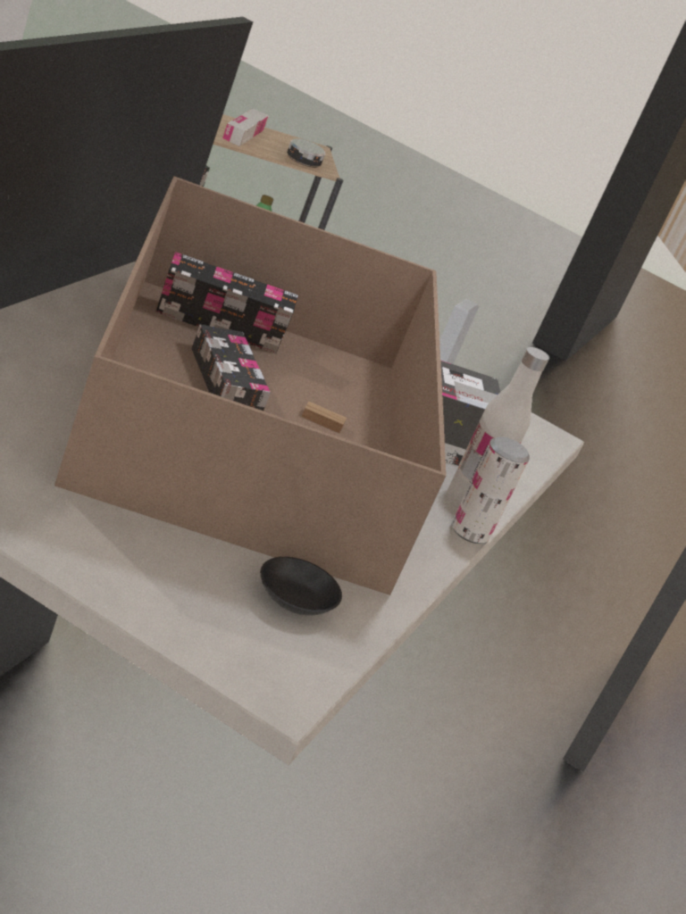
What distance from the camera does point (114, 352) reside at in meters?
1.905

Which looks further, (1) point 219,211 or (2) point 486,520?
(1) point 219,211

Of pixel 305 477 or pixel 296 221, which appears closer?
pixel 305 477

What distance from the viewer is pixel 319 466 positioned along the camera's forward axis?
1.584 meters

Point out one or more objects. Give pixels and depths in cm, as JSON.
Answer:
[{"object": "bowl", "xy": [300, 585], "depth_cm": 160.8}]

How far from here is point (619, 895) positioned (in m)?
2.806

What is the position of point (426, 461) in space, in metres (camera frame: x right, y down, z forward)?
(0.097, 0.005, 1.688)

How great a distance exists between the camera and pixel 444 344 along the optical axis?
3338mm

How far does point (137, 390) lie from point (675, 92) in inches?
136.48

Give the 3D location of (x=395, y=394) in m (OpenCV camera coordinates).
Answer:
(0.074, -0.088, 2.063)

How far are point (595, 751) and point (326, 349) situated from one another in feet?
4.339

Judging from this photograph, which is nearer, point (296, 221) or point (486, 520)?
point (486, 520)

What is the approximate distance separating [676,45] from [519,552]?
1.809 metres

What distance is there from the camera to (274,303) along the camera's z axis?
2016 millimetres

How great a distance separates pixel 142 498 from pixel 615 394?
11.580 feet

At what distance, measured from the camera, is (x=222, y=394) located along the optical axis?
1.866 meters

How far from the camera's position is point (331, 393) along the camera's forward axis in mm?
2039

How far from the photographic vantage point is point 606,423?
4.707m
